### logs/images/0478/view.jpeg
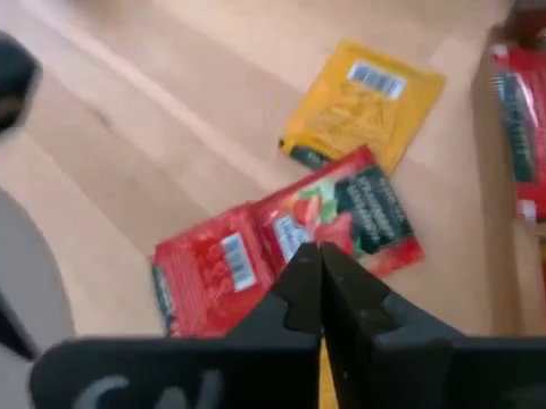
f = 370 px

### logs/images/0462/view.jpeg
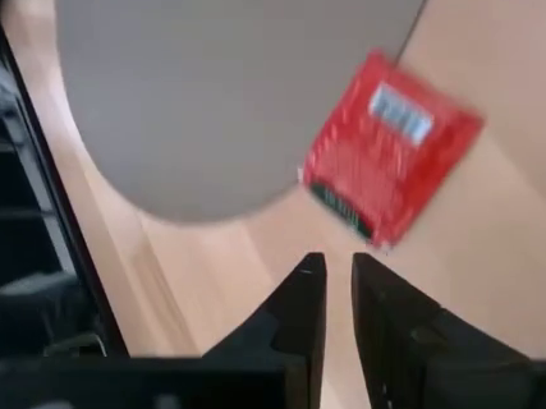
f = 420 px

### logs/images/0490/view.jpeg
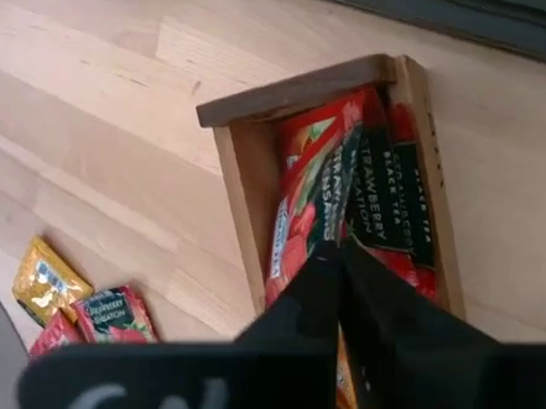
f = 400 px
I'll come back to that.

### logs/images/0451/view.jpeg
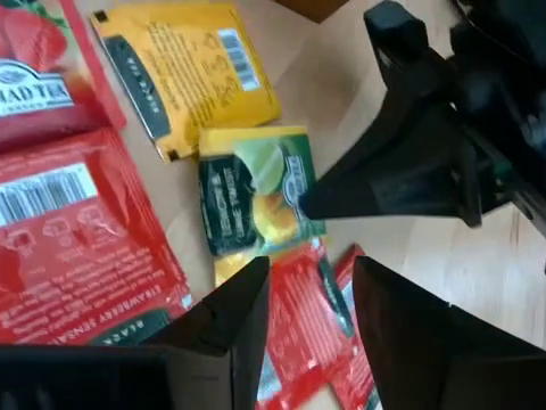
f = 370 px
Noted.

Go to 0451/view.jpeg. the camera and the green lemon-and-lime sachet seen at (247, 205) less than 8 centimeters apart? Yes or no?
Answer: no
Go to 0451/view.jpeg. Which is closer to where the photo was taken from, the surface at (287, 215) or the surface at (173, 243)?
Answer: the surface at (173, 243)
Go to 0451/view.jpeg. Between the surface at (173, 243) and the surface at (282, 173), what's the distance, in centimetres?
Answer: 6.8 centimeters
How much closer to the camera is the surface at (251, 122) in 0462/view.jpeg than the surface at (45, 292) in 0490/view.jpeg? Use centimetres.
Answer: 6.6 centimeters
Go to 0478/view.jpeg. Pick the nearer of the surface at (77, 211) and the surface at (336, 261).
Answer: the surface at (336, 261)
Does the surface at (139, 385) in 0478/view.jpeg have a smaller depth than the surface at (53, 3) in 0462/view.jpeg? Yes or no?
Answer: yes
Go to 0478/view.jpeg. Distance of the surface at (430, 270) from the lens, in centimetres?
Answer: 18.0 centimeters
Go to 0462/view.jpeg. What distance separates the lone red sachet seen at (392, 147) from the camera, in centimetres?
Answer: 18.8 centimeters
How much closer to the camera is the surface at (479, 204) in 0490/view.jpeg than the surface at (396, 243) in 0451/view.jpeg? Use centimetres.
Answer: 8.2 centimeters
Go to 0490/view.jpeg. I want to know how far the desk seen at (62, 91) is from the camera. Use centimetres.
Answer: 27.1 centimeters
